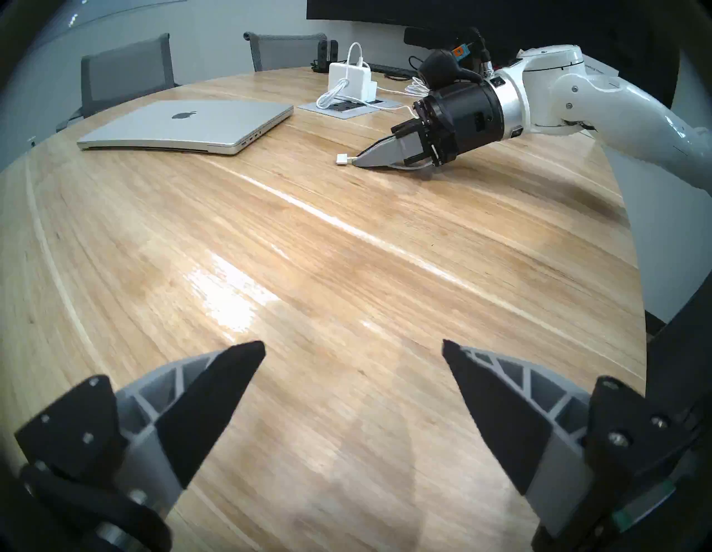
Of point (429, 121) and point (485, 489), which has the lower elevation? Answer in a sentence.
Of point (429, 121) and point (485, 489), point (485, 489) is lower.
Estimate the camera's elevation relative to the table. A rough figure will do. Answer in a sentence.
The lens's height over the table is 139 mm.
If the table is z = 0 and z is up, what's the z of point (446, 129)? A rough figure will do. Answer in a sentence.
Point (446, 129) is 62 mm above the table.
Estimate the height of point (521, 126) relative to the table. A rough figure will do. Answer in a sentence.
Point (521, 126) is 80 mm above the table.
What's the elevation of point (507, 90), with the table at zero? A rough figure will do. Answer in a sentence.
Measured up from the table, point (507, 90) is at 112 mm.
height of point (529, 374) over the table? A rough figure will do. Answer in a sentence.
Point (529, 374) is 72 mm above the table.
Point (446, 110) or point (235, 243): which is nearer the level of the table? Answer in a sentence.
Of point (446, 110) and point (235, 243), point (235, 243) is lower.
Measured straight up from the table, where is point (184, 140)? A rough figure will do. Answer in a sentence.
Measured up from the table, point (184, 140) is at 18 mm.
